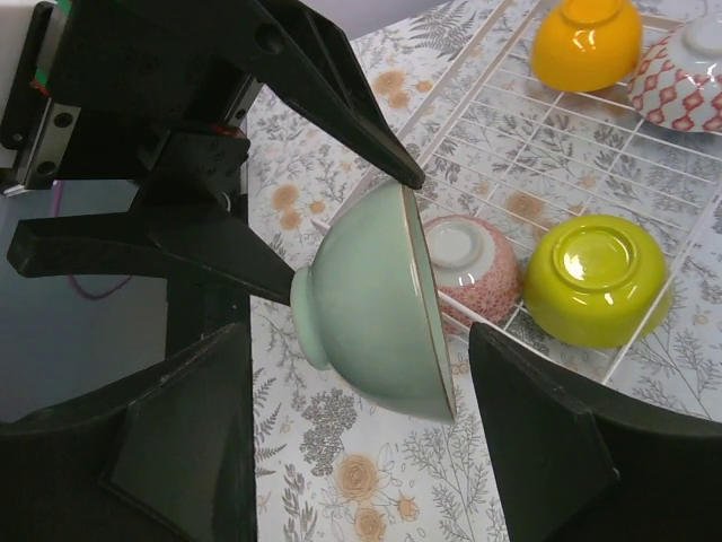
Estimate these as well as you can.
how about the surface at <514, 265>, is it farther than 0.2 m from the camera
Reply YES or NO.
YES
Next, the distance between the surface at <560, 308> and the surface at <540, 457>.
roughly 0.274 m
Camera distance of the surface at <560, 308>?
roughly 0.338 m
Pick the farther one: the surface at <540, 457> or the surface at <469, 385>.
the surface at <469, 385>
